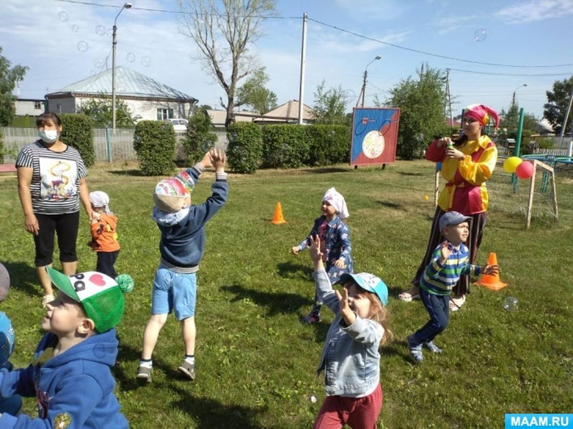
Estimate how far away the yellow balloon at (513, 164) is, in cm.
737.5
